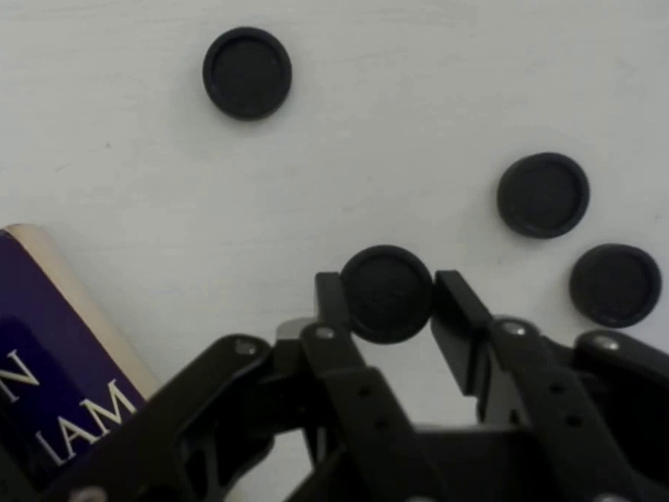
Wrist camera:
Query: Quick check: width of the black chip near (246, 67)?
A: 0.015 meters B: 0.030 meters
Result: B
